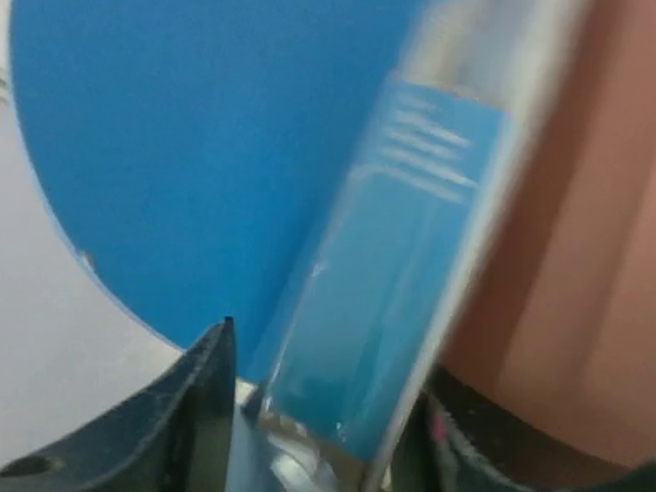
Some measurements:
### Give the depth of point (181, 252) relative to the camera.
1: 0.36 m
2: 0.18 m
2

### Give the depth of point (414, 453) relative to the camera.
1: 0.55 m
2: 0.18 m
3: 0.31 m
4: 0.10 m
4

### Give the depth of point (93, 197) relative to the camera.
1: 0.17 m
2: 0.37 m
1

### Give the depth of point (186, 343) relative to the camera.
1: 0.18 m
2: 0.09 m
1

### Give the depth of point (9, 388) relative to the camera.
1: 1.32 m
2: 0.46 m
3: 0.27 m
4: 0.78 m
4

### Give the depth of point (173, 294) relative to the camera.
1: 0.37 m
2: 0.54 m
3: 0.26 m
4: 0.18 m
4

